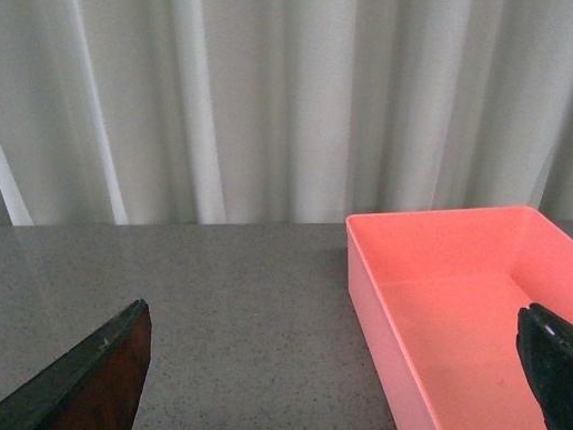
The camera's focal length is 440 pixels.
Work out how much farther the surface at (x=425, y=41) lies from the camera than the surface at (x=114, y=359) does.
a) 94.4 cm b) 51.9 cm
b)
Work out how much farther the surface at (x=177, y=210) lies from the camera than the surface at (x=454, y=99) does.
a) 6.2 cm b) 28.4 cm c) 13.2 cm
c)
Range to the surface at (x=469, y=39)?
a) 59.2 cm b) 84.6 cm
a)
